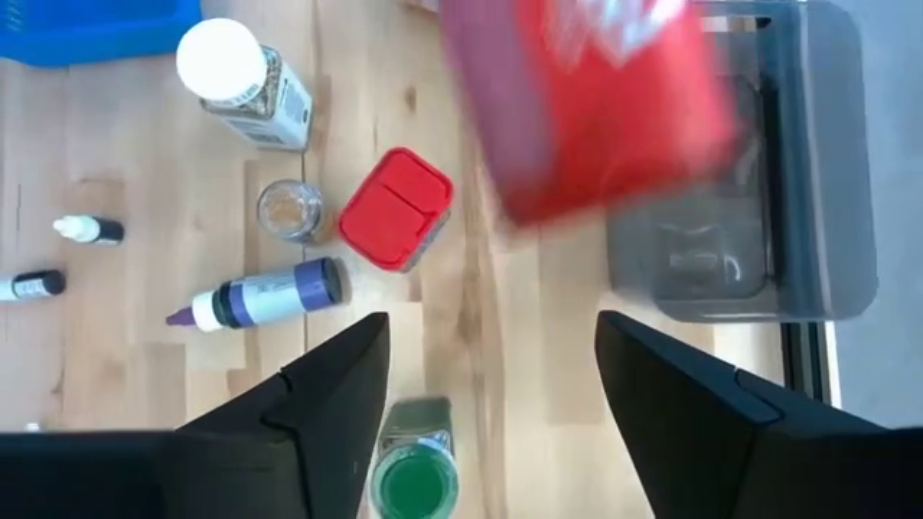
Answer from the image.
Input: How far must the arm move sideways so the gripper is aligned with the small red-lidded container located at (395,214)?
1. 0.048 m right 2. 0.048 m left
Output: 2
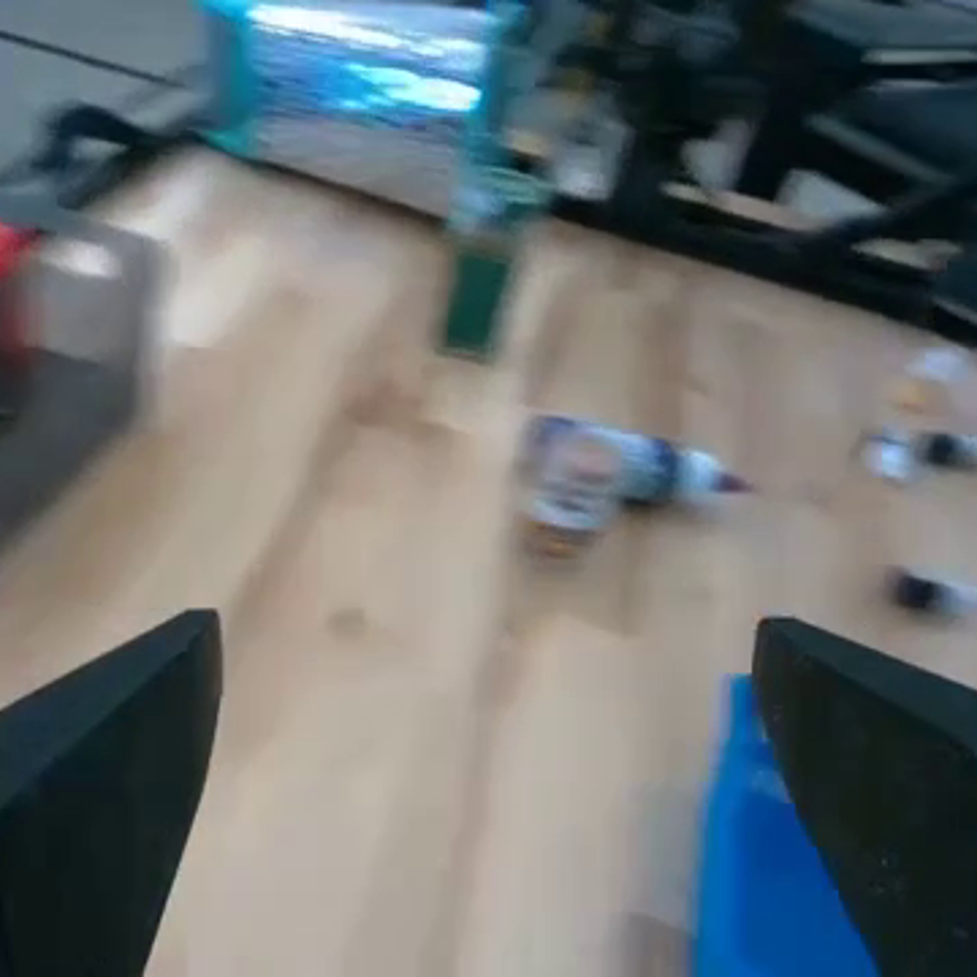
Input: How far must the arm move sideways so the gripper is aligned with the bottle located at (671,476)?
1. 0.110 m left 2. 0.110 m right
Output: 2
